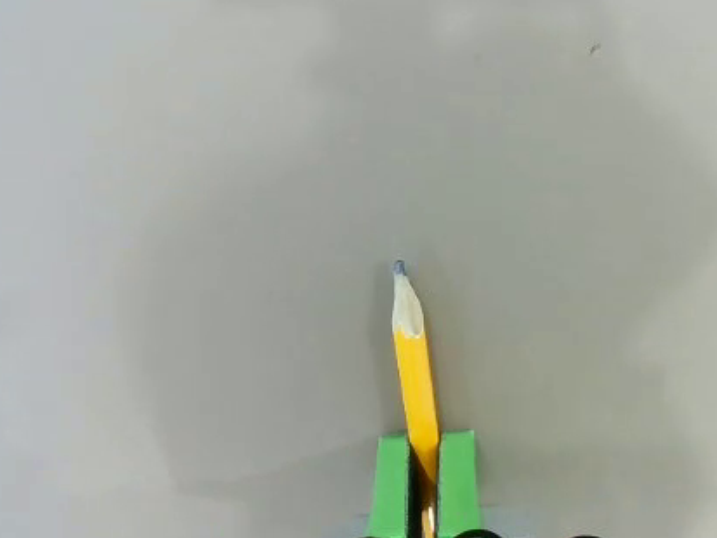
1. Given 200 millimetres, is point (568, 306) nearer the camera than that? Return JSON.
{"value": true}
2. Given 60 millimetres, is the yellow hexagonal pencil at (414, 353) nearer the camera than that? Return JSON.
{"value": false}
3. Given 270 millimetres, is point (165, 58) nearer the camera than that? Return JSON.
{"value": true}
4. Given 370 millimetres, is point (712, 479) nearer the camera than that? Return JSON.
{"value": true}
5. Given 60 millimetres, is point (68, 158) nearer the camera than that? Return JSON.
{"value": false}
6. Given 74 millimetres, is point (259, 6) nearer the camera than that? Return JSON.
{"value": false}
